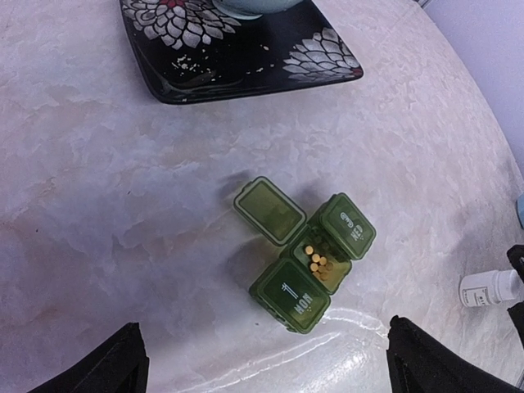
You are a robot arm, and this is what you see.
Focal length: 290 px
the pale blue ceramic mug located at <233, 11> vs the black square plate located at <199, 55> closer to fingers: the black square plate
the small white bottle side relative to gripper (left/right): right
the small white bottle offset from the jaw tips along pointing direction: 8.3 cm
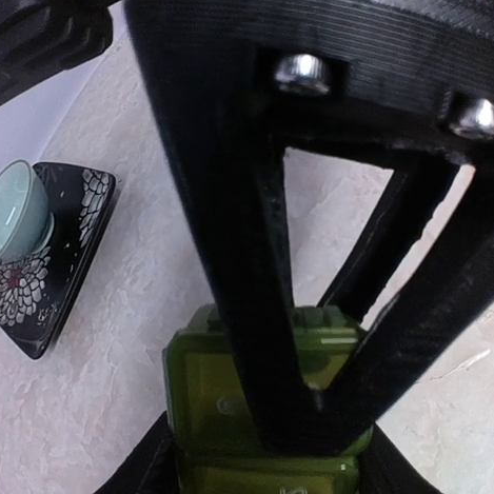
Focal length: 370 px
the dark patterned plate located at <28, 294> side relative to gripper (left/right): left
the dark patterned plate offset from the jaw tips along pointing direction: 22.4 cm
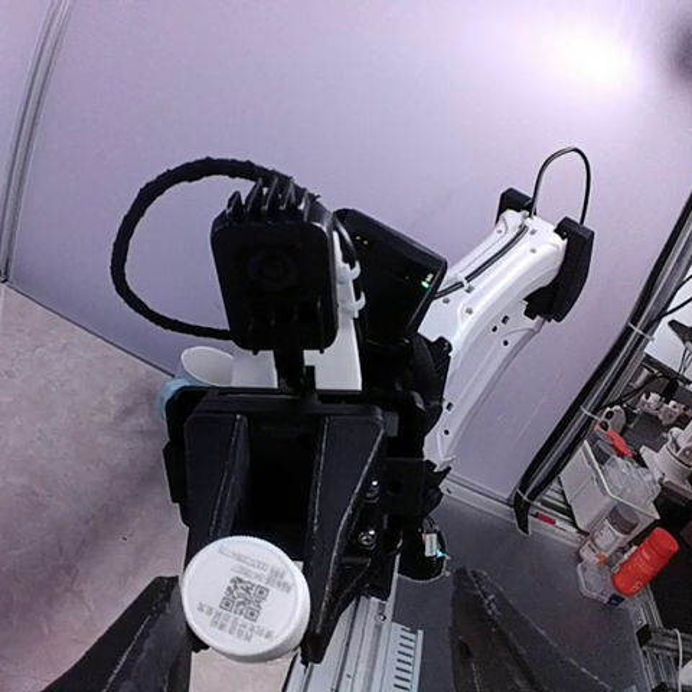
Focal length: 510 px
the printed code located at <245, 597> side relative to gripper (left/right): left
